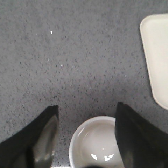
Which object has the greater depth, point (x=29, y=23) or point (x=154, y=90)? point (x=29, y=23)
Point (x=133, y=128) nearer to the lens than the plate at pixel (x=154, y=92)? yep
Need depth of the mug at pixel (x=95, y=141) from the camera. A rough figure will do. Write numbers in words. thirty-two centimetres
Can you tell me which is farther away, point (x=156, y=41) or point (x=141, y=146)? point (x=156, y=41)
